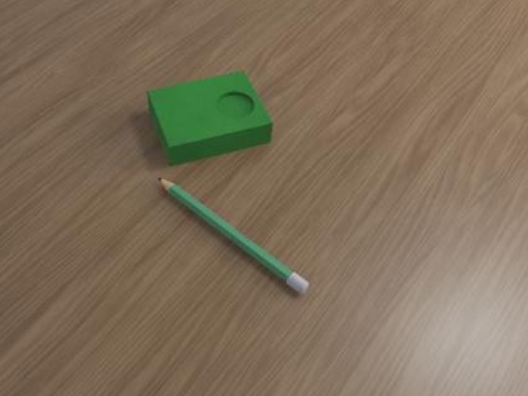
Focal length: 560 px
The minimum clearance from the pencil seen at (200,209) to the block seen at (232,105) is 0.016 m.
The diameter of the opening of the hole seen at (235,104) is 0.029 m.
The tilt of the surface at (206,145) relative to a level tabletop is 89 deg.
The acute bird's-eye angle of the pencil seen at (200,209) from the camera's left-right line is 39 deg.
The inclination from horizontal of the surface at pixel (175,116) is 0 deg.
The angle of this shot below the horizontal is 52 deg.
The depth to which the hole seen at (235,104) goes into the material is 0.004 m.
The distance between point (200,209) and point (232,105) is 0.096 m.
